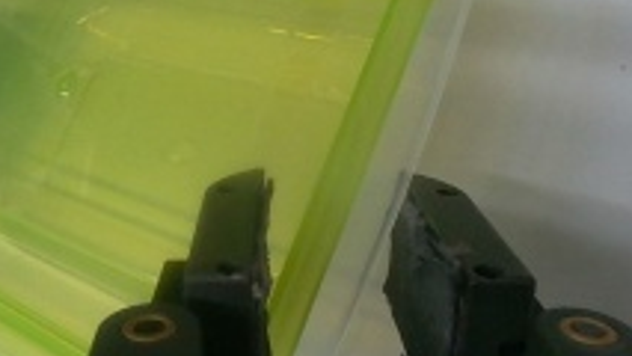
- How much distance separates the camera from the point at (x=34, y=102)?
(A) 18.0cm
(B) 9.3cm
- A
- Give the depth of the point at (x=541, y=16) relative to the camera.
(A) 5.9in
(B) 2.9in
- A
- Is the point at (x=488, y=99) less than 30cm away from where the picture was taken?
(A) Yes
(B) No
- A
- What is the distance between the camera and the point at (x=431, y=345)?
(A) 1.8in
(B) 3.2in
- B
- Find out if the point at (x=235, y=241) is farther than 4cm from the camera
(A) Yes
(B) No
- A
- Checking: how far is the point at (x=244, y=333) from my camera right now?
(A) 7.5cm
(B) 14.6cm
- A
